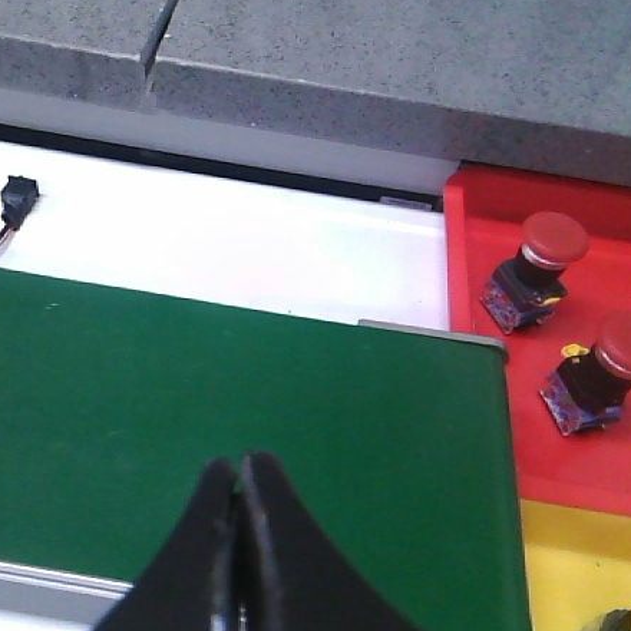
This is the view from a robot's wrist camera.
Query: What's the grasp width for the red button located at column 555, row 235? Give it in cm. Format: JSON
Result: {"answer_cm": 3.5}
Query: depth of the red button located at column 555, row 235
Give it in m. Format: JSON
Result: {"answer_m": 0.403}
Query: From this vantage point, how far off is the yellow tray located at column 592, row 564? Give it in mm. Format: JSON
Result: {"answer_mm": 367}
